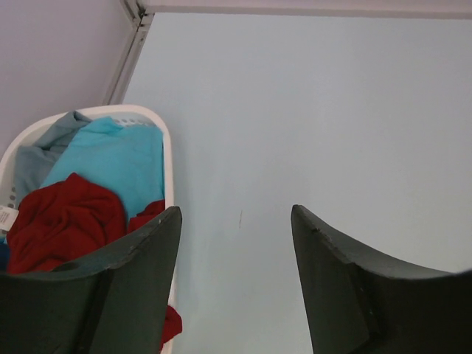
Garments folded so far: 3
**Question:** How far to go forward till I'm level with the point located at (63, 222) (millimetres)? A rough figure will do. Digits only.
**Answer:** 89

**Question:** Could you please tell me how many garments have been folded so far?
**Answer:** 3 garments

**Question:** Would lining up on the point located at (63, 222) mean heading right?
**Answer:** no

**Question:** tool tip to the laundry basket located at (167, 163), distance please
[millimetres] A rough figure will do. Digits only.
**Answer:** 218

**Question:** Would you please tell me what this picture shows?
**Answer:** It shows a robot gripper's two dark fingers over a mostly empty pale surface, with a white-rimmed container of colourful fabric on the left.

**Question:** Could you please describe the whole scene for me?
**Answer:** A white-rimmed container holding red, light blue and grey-blue fabric sits on the left of a plain, pale grey surface. The rest of the surface looks empty. Two dark gripper fingers reach in from the bottom of the view.

